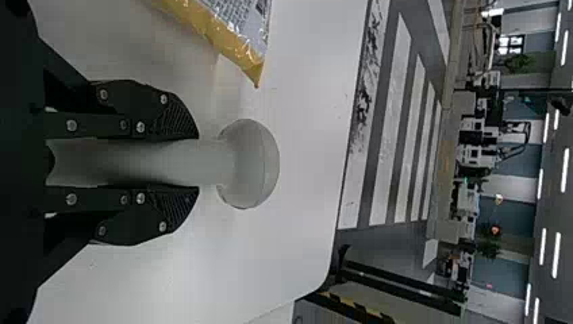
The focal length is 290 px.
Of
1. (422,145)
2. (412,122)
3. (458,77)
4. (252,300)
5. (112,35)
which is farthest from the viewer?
(458,77)

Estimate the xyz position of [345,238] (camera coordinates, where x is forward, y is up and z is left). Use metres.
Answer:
(2.466, -0.653, -0.455)

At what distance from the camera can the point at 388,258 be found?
366.4 centimetres

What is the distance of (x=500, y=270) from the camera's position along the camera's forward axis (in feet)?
36.445

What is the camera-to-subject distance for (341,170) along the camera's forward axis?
494 mm

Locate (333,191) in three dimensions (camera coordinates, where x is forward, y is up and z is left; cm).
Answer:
(47.9, -4.9, -6.8)

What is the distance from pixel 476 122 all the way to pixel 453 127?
1836mm

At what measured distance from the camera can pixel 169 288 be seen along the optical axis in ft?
0.818

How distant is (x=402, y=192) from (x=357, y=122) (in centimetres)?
186.2

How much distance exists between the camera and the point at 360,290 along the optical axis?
2350 mm

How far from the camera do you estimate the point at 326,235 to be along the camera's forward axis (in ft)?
1.557

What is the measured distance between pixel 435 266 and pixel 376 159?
6.192 metres

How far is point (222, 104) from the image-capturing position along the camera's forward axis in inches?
10.80

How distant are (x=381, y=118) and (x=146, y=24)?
289.7cm

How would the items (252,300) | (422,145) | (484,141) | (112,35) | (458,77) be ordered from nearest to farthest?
1. (112,35)
2. (252,300)
3. (422,145)
4. (458,77)
5. (484,141)

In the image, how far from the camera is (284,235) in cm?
37.9

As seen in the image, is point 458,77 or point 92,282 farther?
point 458,77

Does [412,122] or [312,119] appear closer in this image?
[312,119]

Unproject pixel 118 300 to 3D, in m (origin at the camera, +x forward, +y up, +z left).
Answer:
(0.215, -0.104, 0.128)

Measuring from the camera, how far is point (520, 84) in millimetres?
11528

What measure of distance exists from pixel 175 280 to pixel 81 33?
0.199 m

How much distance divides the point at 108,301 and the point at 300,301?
6.418 feet

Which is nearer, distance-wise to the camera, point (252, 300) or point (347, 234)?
point (252, 300)
